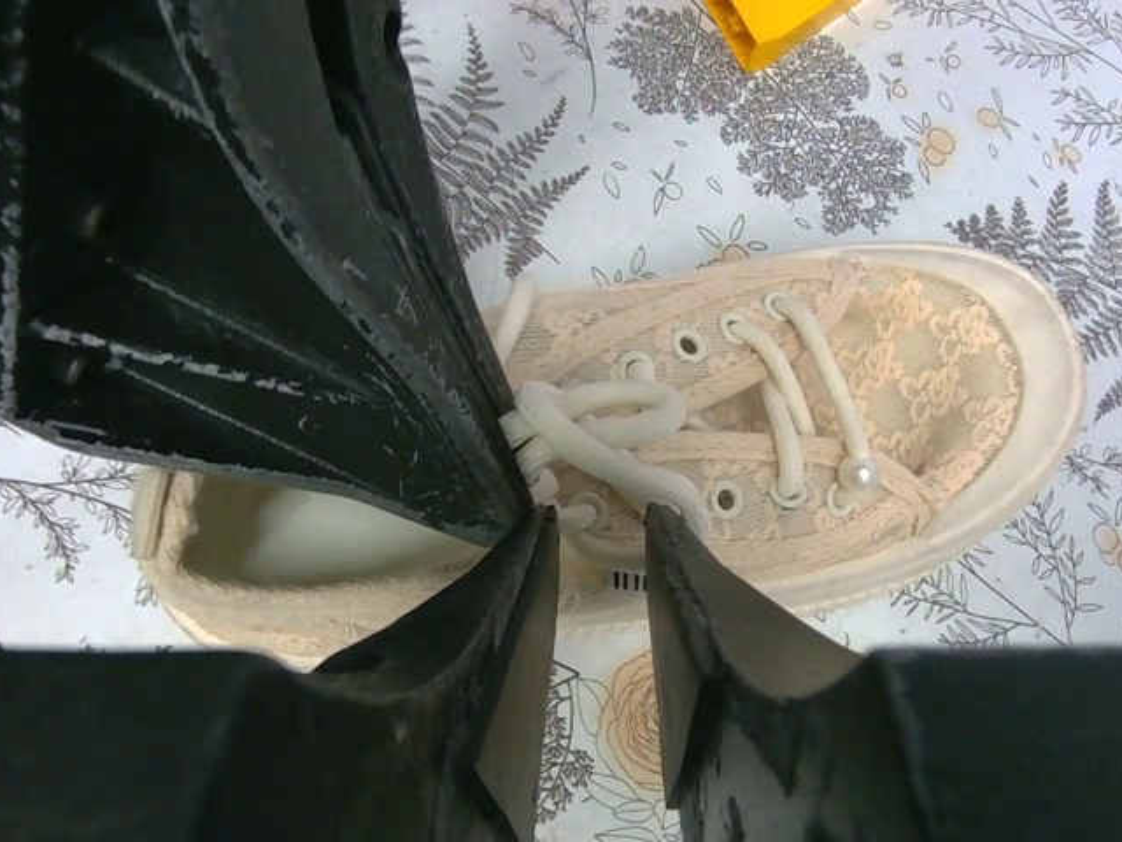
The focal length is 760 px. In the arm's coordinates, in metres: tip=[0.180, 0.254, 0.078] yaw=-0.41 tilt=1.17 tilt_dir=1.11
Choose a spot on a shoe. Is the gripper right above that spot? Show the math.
Shoe: at (826, 395)
Where the gripper would land: (595, 528)
Gap right in the image ≈ 0.058 m
Gap up in the image ≈ 0.035 m
Image right, in the arm's axes = (cos(yaw), sin(yaw)) = (cos(-0.41), sin(-0.41)) = (0.917, -0.399)
Image up, in the arm's axes = (-sin(yaw), cos(yaw)) = (0.399, 0.917)
Move = gap right × image right + gap up × image up = 0.058 × (0.917, -0.399) + 0.035 × (0.399, 0.917) = (0.067, 0.009) m
New position = tip + move = (0.180, 0.254) + (0.067, 0.009) = (0.247, 0.263) m
Distance to move = √(0.067² + 0.009²) = 0.068 m
Lined up (within 0.02 m)? 0.068 ≥ 0.02, so no
